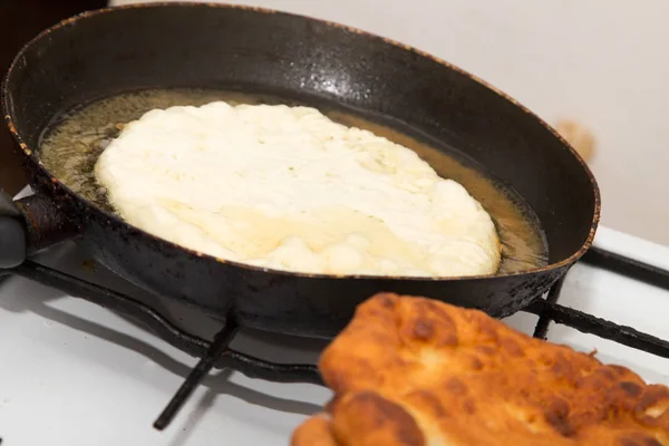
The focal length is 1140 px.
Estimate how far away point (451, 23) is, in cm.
72.5
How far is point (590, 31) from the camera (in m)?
0.70
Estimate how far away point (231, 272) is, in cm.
41.4
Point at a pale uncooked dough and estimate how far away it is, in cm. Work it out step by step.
Location: (292, 195)
Opposite edges: (102, 155), (496, 235)
Size in the image = sqrt((496 - 102)^2 + (235 - 155)^2) = 402 px
Actual size: about 17.8 cm
Depth = focal length * actual size / size in the image = 1140 * 17.8 / 402 = 50.5 cm
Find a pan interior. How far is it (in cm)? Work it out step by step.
Location: (102, 124)
Opposite edges: (57, 119), (534, 213)
Size in the image = sqrt((534 - 57)^2 + (213 - 119)^2) = 486 px
Actual size: about 23.6 cm
Depth = focal length * actual size / size in the image = 1140 * 23.6 / 486 = 55.4 cm
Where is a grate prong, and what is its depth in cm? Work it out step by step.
Location: (199, 372)
Opposite edges: (157, 428), (235, 320)
Size in the image = sqrt((235 - 157)^2 + (428 - 320)^2) = 133 px
Actual size: about 4.9 cm
Depth = focal length * actual size / size in the image = 1140 * 4.9 / 133 = 42.0 cm
